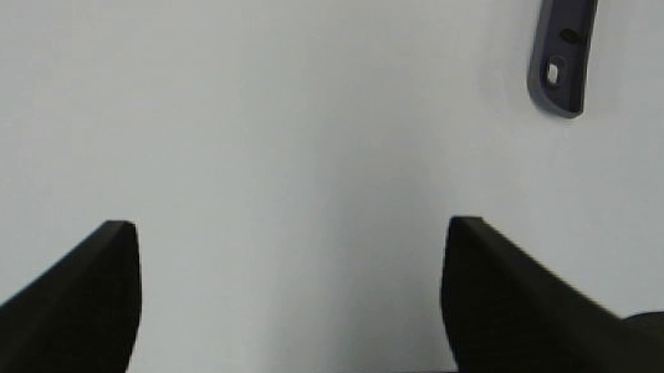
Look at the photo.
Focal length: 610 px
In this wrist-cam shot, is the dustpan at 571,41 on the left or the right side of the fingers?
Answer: To bring the tool in line with the dustpan at 571,41, nudge it right.
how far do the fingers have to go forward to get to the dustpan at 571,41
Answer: Only counting the approach direction, the dustpan at 571,41 is forward of the fingertip plane by 26.7 centimeters.
